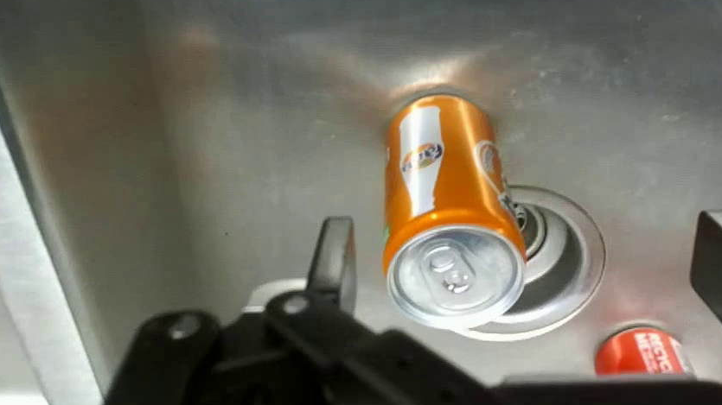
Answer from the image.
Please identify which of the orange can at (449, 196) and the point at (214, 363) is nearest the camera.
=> The point at (214, 363) sits closer.
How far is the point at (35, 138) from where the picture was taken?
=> I'd estimate 20.3 centimetres.
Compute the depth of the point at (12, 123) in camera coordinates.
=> It's about 19.4 centimetres away.
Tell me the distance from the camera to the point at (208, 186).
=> I'd say 33.2 centimetres.
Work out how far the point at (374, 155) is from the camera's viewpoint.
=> Somewhere near 33.1 centimetres.
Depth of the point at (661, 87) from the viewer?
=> Maybe 29.8 centimetres.
